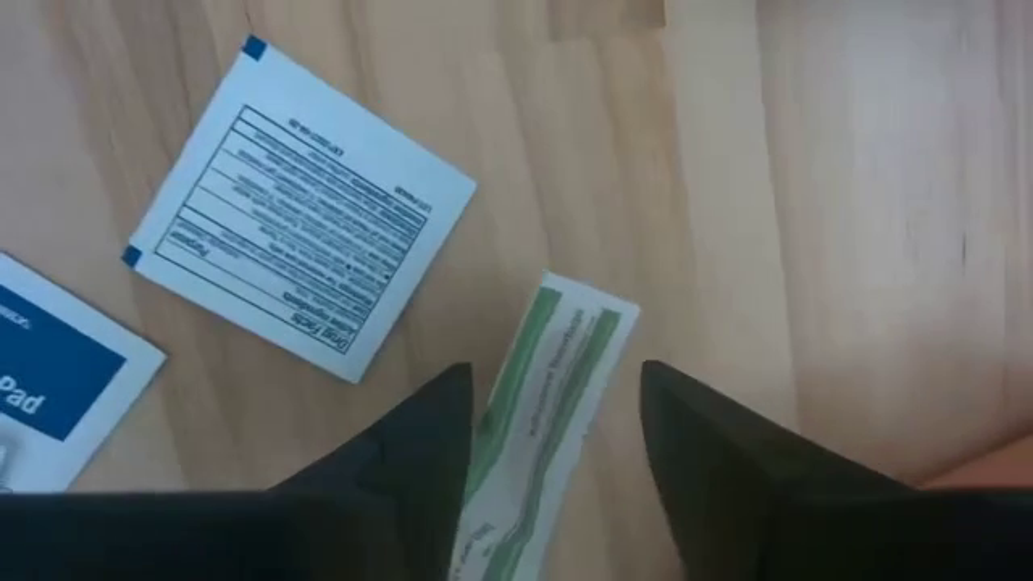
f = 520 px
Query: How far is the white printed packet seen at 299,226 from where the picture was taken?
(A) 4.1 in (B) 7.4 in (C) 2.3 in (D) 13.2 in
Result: A
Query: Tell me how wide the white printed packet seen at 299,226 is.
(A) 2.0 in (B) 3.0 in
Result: A
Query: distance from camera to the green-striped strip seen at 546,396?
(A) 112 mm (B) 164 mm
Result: A
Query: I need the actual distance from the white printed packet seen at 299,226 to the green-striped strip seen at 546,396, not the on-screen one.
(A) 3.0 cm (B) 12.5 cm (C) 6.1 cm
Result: C
